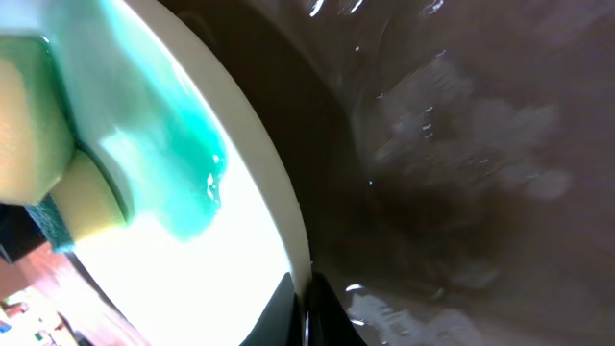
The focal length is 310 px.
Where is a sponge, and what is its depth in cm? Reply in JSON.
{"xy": [36, 144], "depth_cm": 12.4}
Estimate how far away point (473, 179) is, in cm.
6.5
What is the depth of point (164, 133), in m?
0.110
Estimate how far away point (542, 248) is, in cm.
6.3
